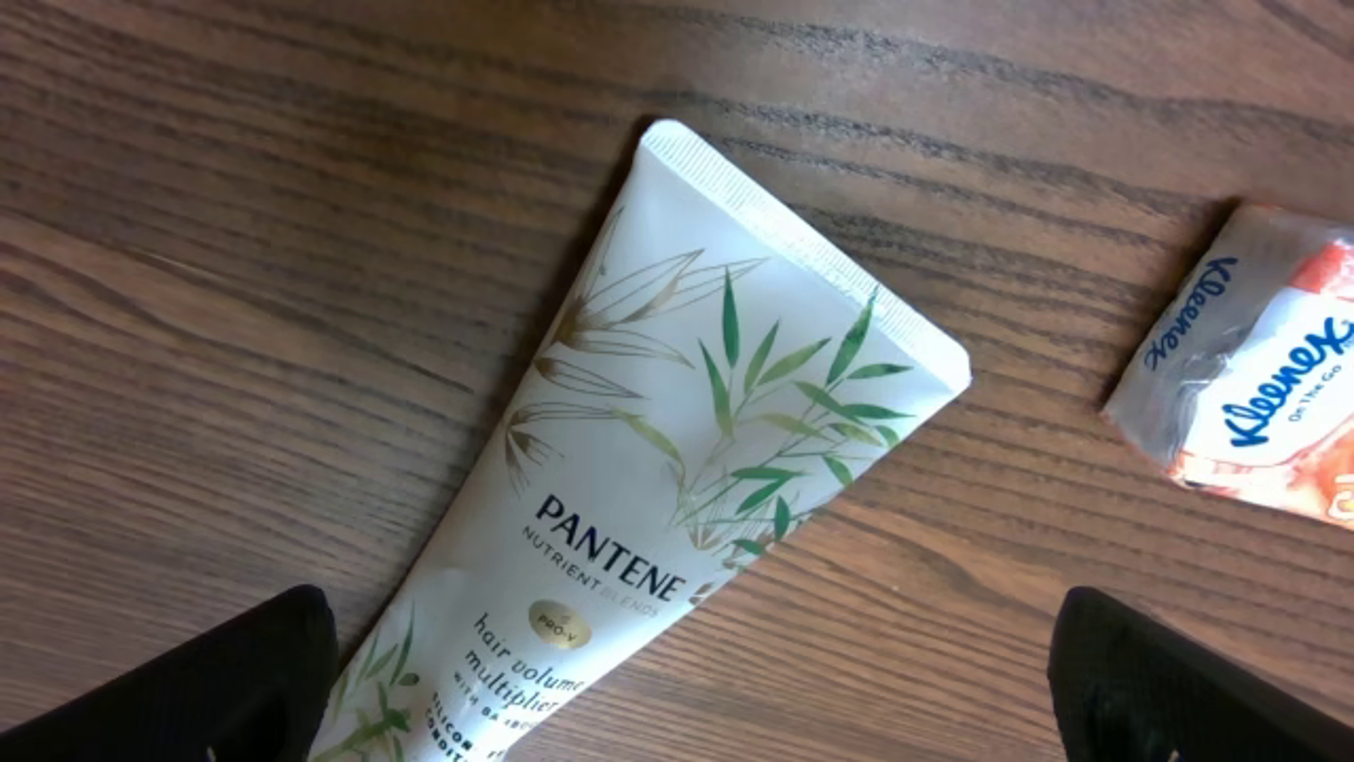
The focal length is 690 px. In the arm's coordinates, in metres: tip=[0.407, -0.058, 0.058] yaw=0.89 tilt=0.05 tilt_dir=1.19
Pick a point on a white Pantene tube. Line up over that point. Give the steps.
White Pantene tube: pixel (735, 373)
Where the gripper would land: (666, 491)
Gap right in the picture ≈ 0.013 m
Gap up in the picture ≈ 0.019 m
Picture right, in the arm's axes = (cos(yaw), sin(yaw)) = (cos(0.89), sin(0.89)) = (0.629, 0.777)
Picture up, in the arm's axes = (-sin(yaw), cos(yaw)) = (-0.777, 0.629)
Move = gap right × picture right + gap up × picture up = 0.013 × (0.629, 0.777) + 0.019 × (-0.777, 0.629) = (-0.007, 0.022) m
Goal = tip + move = (0.407, -0.058) + (-0.007, 0.022) = (0.400, -0.036) m
Length of the move = √((-0.007)² + 0.022²) = 0.023 m
Lined up before the move (within 0.02 m)? 0.023 ≥ 0.02, so no
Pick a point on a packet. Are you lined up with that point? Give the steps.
Packet: pixel (1230, 403)
Where the gripper would land: (666, 491)
Gap right in the picture ≈ 0.107 m
Gap up in the picture ≈ 0.013 m
Picture right, in the arm's axes = (cos(yaw), sin(yaw)) = (cos(0.89), sin(0.89)) = (0.629, 0.777)
Picture up, in the arm's axes = (-sin(yaw), cos(yaw)) = (-0.777, 0.629)
Move = gap right × picture right + gap up × picture up = 0.107 × (0.629, 0.777) + 0.013 × (-0.777, 0.629) = (0.057, 0.091) m
Goal = tip + move = (0.407, -0.058) + (0.057, 0.091) = (0.464, 0.033) m
Length of the move = √(0.057² + 0.091²) = 0.107 m
Lined up (within 0.02 m)? 0.107 ≥ 0.02, so no
